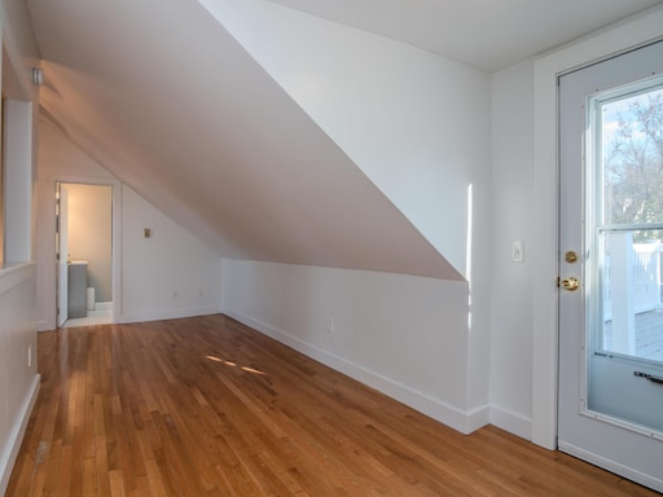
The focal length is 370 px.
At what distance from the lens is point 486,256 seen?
251 centimetres

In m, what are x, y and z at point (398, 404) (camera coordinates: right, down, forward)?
(0.47, 1.12, 2.75)

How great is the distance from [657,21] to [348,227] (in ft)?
5.99

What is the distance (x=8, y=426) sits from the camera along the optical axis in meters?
1.77

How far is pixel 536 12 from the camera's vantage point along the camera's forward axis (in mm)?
1830

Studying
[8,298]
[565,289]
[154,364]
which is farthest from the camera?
[154,364]

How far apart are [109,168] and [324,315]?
3.59 m

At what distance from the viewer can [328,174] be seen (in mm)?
2182

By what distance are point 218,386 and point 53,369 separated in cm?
162

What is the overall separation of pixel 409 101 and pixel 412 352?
5.59 feet

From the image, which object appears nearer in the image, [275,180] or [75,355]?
[275,180]

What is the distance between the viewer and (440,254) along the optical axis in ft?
7.56

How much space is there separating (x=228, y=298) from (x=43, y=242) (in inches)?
101

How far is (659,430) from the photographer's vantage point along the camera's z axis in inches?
74.7

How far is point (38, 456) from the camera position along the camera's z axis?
191 centimetres

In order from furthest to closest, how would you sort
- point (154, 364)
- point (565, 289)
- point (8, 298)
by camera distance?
point (154, 364) → point (565, 289) → point (8, 298)

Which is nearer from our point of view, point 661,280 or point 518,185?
point 661,280

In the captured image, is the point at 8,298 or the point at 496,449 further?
the point at 496,449

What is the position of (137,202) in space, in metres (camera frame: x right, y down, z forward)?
(-2.81, -0.67, 5.16)

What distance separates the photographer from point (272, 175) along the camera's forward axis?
257 centimetres

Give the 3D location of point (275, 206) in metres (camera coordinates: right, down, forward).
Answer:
(-0.47, -0.35, 3.01)

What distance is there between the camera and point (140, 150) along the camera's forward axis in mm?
3530

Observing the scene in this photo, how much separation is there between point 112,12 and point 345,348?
291 centimetres
